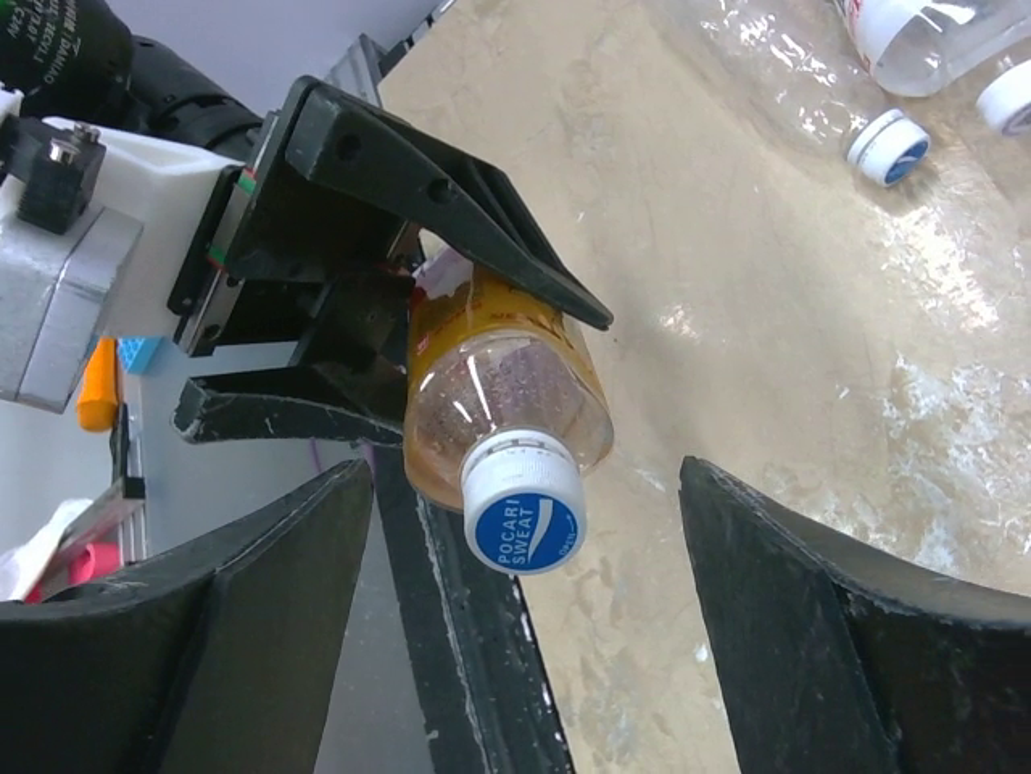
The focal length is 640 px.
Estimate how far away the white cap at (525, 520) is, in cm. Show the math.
True span ≈ 3.5 cm
Opposite edges: (518, 429), (529, 572)
Span in the image = √((529 − 518)² + (572 − 429)²) = 143 px
Distance from the camera = focal length × true span / span in the image = 640 × 3.5 / 143 = 15.7 cm
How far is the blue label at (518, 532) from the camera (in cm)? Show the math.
True span ≈ 2.4 cm
Opposite edges: (476, 532), (577, 532)
Span in the image = 577 − 476 = 101 px
Distance from the camera = focal length × true span / span in the image = 640 × 2.4 / 101 = 15.2 cm
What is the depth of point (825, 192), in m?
0.351
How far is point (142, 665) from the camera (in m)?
0.063
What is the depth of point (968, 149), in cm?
31.2
